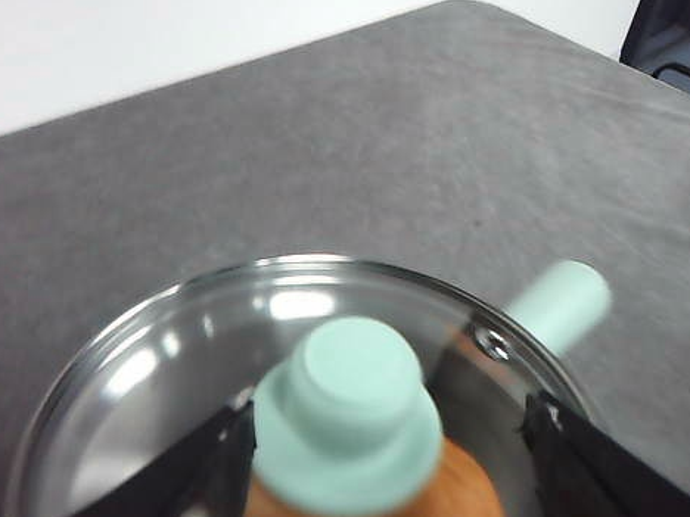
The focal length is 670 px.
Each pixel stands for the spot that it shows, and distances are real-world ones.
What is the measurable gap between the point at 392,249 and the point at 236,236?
0.352 ft

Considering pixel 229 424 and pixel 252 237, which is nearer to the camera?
pixel 229 424

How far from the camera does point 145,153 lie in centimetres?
51.5

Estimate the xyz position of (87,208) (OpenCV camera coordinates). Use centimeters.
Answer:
(-17.1, -3.4, 46.3)

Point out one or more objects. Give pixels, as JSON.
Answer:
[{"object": "glass", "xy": [177, 373]}]

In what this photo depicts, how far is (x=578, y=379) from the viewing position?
15.68 inches

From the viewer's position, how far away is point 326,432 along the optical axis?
15.3cm

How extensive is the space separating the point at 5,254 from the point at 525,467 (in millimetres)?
351

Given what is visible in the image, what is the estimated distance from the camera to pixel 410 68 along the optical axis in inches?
26.41

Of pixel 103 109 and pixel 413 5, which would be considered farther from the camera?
pixel 413 5

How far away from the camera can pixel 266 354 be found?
0.225 metres

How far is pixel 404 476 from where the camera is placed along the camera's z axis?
15.8cm

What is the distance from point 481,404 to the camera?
20.9 centimetres

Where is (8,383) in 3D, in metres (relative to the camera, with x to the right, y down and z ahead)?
(-0.171, 0.064, 0.358)

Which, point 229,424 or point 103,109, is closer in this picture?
point 229,424

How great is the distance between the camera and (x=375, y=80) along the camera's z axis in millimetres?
643

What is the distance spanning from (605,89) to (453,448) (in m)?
0.601

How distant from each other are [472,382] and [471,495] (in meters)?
0.047
